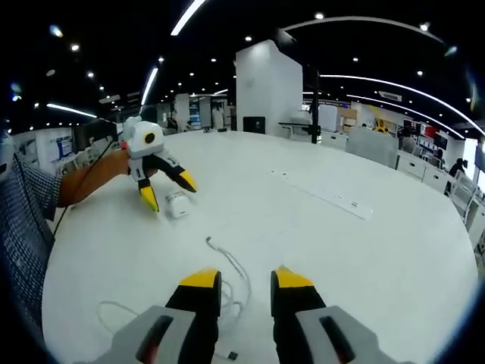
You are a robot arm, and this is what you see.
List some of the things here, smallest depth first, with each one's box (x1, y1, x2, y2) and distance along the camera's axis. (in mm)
1. white usb cable: [205, 237, 252, 334], 128 mm
2. white power adapter: [166, 191, 190, 218], 241 mm
3. white power strip: [272, 171, 373, 221], 335 mm
4. white cabinet: [321, 132, 348, 151], 1793 mm
5. white pillar: [236, 40, 302, 136], 2337 mm
6. black monitor: [243, 117, 265, 134], 2761 mm
7. white pillar: [175, 93, 190, 130], 5121 mm

